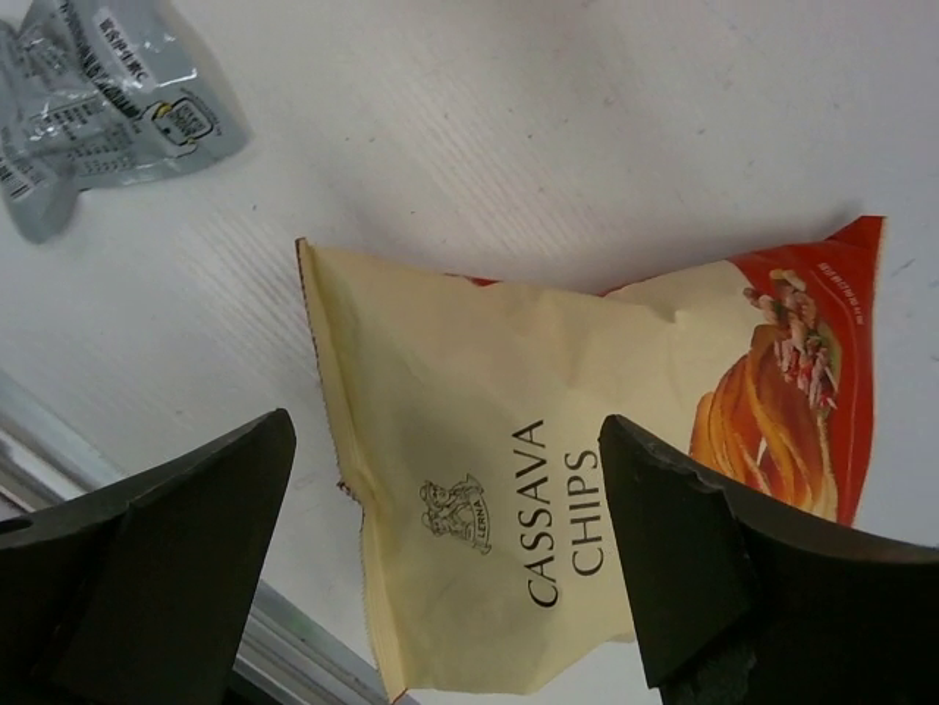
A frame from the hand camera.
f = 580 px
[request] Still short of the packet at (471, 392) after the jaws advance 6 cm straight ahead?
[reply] No.
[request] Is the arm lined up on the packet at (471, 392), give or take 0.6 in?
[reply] No.
